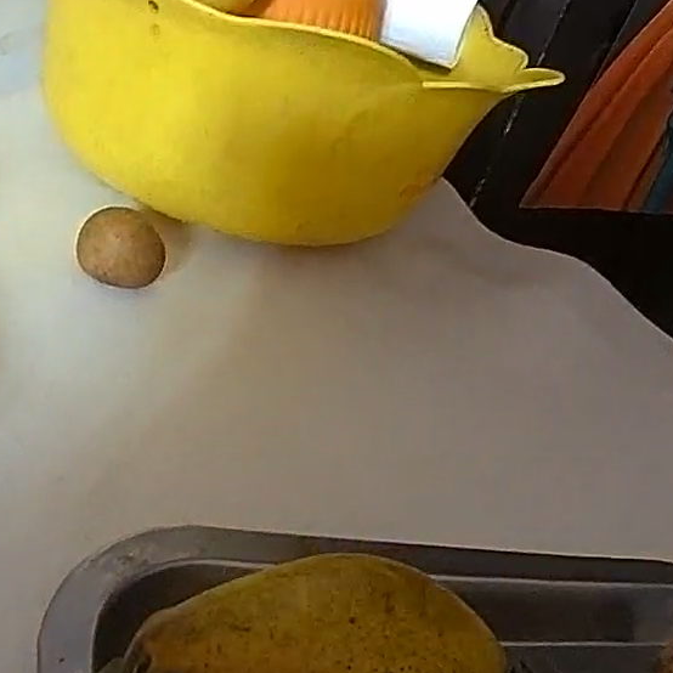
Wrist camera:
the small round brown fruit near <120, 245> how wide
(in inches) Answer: I'd put it at 1.2 in.
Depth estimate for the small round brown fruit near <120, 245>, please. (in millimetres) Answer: The depth is 280 mm.
